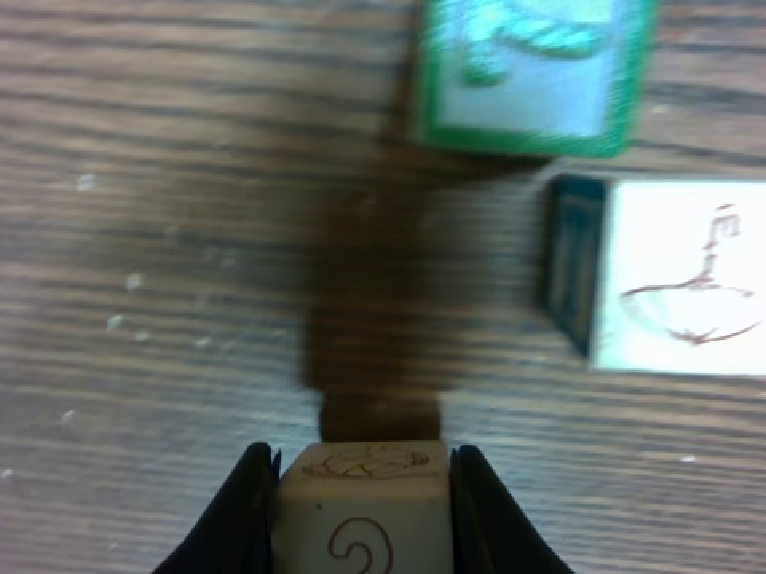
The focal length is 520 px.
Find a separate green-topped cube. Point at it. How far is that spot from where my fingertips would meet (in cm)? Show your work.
Where the fingertips would meet: pixel (382, 475), depth ~ 9.5 cm
Separate green-topped cube: pixel (532, 62), depth ~ 6.9 cm
Forward = object depth - fingertip depth = 6.9 - 9.5 = -2.6 cm
Right of the fingertips ~ 2.0 cm
Down from the fingertips ~ -6.5 cm
Straight-line distance = sqrt(forward**2 + right**2 + down**2) = sqrt((-2.6)**2 + 2.0**2 + (-6.5)**2) = 7.3 cm
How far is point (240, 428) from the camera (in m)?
0.119
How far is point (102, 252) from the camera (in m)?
0.110
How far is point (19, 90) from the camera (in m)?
0.103
